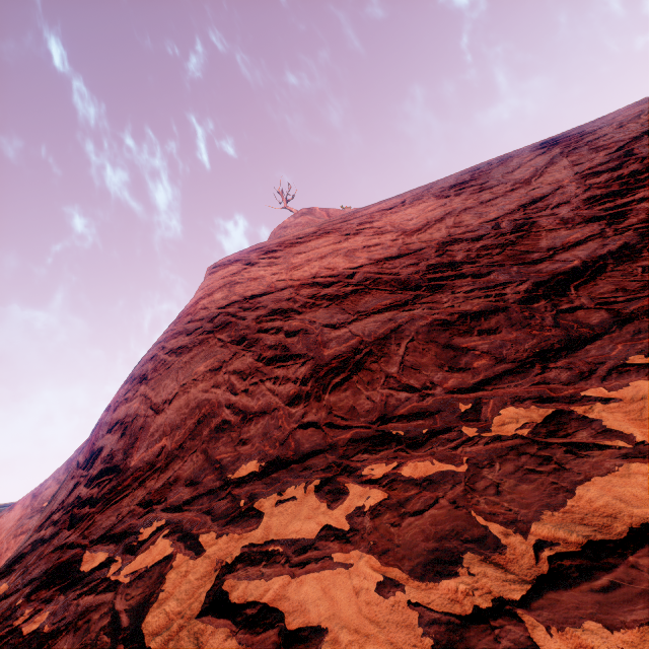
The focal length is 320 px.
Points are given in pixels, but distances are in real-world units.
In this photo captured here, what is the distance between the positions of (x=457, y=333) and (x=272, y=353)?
2606mm

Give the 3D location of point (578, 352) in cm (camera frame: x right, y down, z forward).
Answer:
(220, 24, 281)

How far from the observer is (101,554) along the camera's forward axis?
9.41 feet

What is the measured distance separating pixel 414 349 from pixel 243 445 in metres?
2.25

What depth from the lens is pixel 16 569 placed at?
3676mm

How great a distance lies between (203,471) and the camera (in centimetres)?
355

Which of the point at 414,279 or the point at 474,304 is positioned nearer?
the point at 474,304

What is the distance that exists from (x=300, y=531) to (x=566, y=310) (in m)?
3.33

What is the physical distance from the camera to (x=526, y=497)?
1.66 meters

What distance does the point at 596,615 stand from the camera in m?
1.05

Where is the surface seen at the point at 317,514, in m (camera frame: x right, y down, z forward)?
(-0.04, 1.28, 2.18)

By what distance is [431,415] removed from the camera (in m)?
2.87

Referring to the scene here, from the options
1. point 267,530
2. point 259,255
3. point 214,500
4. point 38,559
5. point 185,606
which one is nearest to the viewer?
point 185,606

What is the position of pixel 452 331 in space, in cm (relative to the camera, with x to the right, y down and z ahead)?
(152, 8, 384)

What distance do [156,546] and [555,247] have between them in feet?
20.0

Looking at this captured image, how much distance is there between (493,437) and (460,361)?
3.98 ft

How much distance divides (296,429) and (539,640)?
2.63m

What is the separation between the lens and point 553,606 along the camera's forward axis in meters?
1.13

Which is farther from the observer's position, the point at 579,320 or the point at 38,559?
the point at 38,559

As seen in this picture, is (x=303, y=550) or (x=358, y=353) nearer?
(x=303, y=550)

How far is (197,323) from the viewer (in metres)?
7.07

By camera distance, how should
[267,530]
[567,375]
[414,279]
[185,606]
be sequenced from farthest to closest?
[414,279] > [567,375] > [267,530] > [185,606]

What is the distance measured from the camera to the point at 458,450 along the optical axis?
229cm
